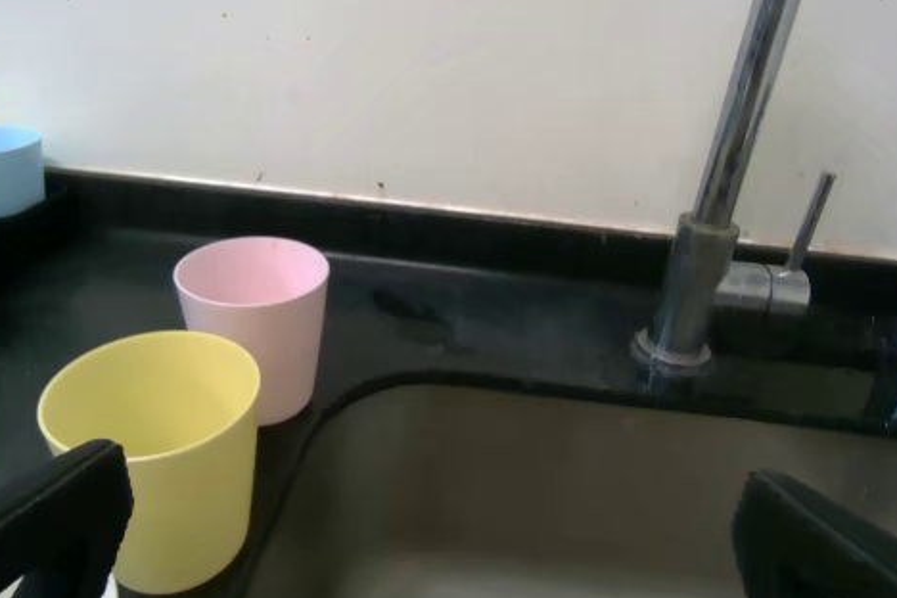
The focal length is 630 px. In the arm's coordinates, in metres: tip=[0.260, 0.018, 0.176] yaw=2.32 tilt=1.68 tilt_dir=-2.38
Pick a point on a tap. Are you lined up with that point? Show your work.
Tap: pixel (723, 206)
Spot straight below the gripper: below the picture
Offset right in the picture ≈ 0.158 m
Offset up in the picture ≈ 0.297 m
Picture right, in the arm's axes = (cos(yaw), sin(yaw)) = (cos(2.32), sin(2.32)) = (-0.681, 0.732)
Picture up, in the arm's axes = (-sin(yaw), cos(yaw)) = (-0.732, -0.681)
Move = offset right × picture right + offset up × picture up = 0.158 × (-0.681, 0.732) + 0.297 × (-0.732, -0.681) = (-0.325, -0.087) m
Target = tip + move = (0.260, 0.018) + (-0.325, -0.087) = (-0.065, -0.069) m
Length of the move = √((-0.325)² + (-0.087)²) = 0.336 m
Lined up (within 0.02 m)? 0.336 ≥ 0.02, so no
